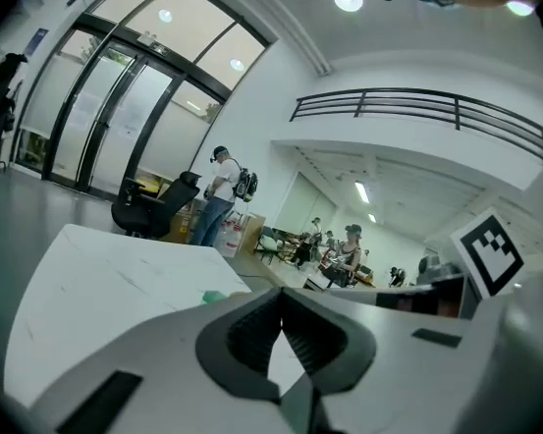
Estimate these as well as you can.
Query: Using depth, how far is the point at (256, 162) from the point at (410, 231) in meters?
Result: 5.76 metres
Query: Using depth, how far is the point at (390, 167) from the point at (294, 227) in meters?
Result: 3.19 metres
Query: Using depth, how far is the point at (181, 232) from the point at (275, 237) in meters?
Result: 2.68 metres
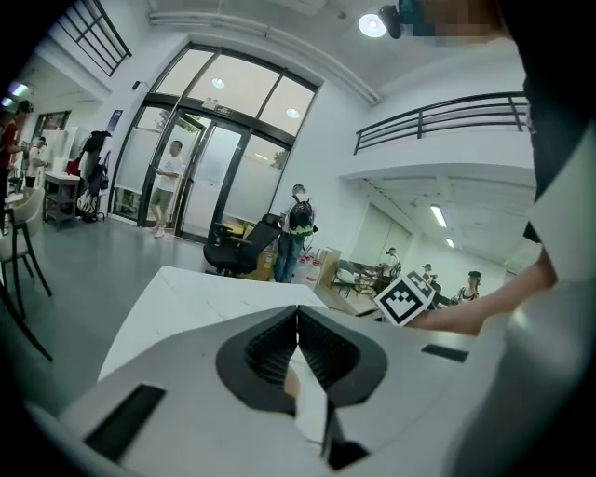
Query: Using depth, how far is the point at (196, 247) from the point at (246, 181) in meters?
Result: 1.63 metres
Query: Using depth, how far is the point at (360, 291) from the point at (312, 269) in meters?
Result: 2.28 metres
Query: Using depth, how far is the point at (250, 267) from the point at (235, 203) in meters?
Result: 1.67 metres
